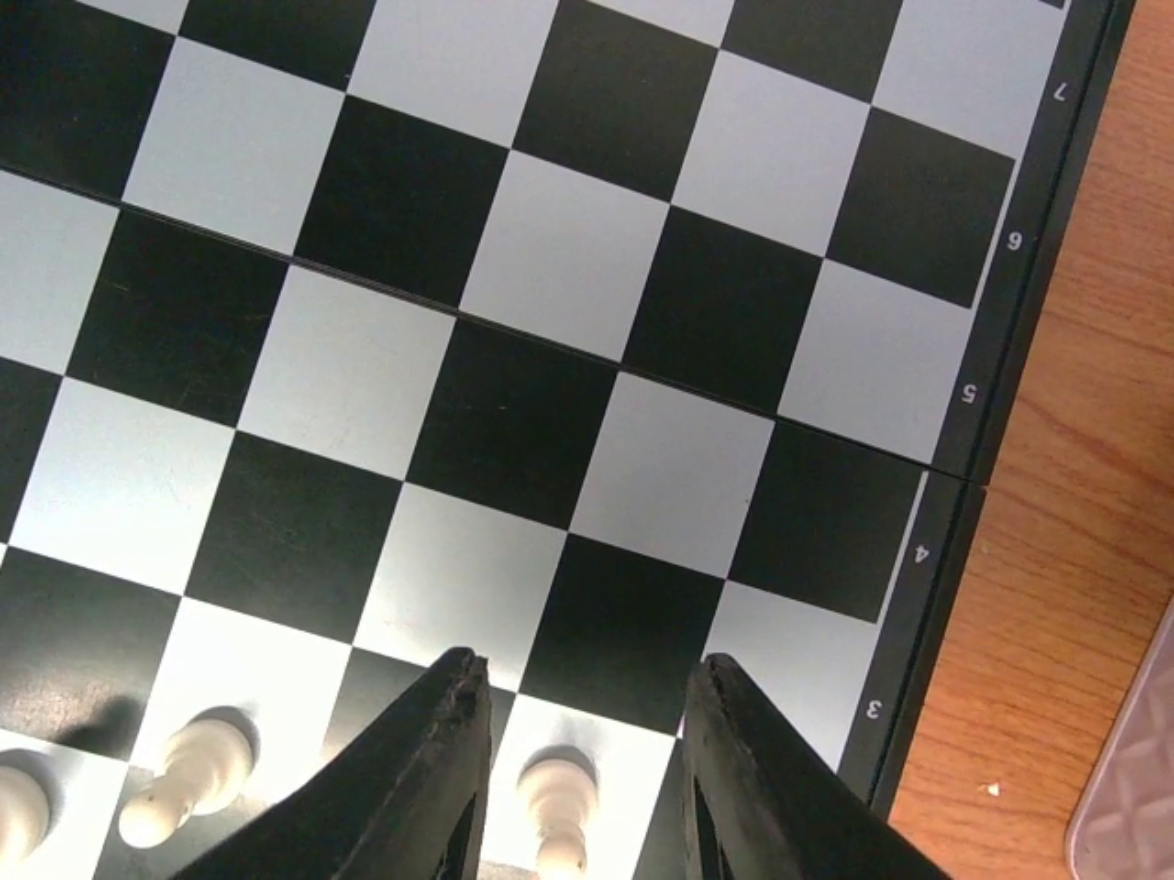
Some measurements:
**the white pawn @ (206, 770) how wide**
11 millimetres

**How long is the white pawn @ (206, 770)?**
24 millimetres

